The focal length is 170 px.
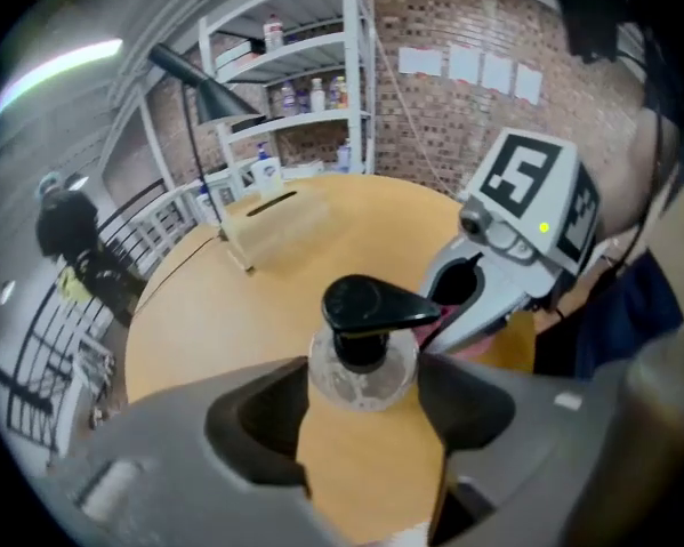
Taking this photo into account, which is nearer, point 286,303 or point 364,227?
point 286,303

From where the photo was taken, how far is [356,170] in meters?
0.953

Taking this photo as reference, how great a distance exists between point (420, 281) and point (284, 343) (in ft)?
0.756

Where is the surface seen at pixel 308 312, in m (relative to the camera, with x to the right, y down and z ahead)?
(-0.050, 0.058, 0.253)

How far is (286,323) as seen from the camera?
0.243 m

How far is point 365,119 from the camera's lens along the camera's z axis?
1098mm

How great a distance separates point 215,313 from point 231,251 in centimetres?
17.1

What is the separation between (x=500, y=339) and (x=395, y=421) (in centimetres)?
18.4

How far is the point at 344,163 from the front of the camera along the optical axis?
1.073 meters

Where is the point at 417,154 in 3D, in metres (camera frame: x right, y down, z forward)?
(0.628, -1.028, 1.218)

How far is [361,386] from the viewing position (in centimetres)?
8.8

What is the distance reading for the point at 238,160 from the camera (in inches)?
64.85

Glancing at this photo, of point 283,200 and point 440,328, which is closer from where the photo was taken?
point 440,328

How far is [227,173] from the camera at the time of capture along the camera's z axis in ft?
4.083

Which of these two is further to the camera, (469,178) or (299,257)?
(469,178)

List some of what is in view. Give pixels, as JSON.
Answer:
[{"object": "dispenser", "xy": [367, 313]}]

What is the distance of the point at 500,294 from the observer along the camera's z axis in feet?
0.297

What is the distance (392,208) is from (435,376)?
1.528ft
